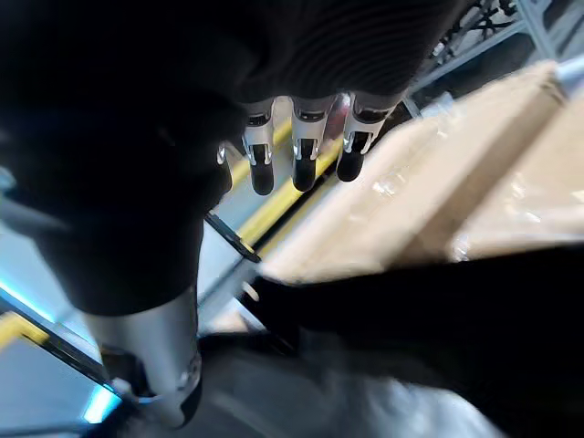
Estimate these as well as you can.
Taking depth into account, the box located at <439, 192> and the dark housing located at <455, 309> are 82 mm apart.
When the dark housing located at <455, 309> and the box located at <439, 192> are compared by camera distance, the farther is the box.
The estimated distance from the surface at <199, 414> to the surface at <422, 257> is 138 mm.
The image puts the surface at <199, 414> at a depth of 144 mm.
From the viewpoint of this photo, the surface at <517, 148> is 167 mm away.
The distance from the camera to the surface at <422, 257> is 127 mm.
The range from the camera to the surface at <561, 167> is 137 mm.
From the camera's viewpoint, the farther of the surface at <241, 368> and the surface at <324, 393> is the surface at <241, 368>.
